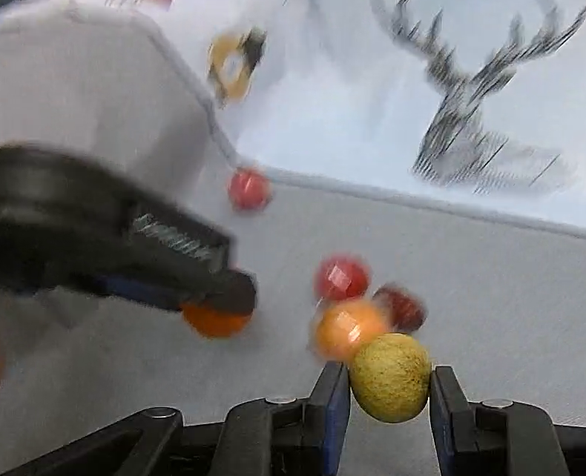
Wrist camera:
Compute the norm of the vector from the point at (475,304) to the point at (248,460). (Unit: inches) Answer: 11in.
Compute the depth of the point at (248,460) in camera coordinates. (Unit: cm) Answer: 8cm.
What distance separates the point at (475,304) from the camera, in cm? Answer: 33cm.
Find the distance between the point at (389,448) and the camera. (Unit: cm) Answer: 27cm.
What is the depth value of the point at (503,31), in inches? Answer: 17in.
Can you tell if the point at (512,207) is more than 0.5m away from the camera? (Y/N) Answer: N.
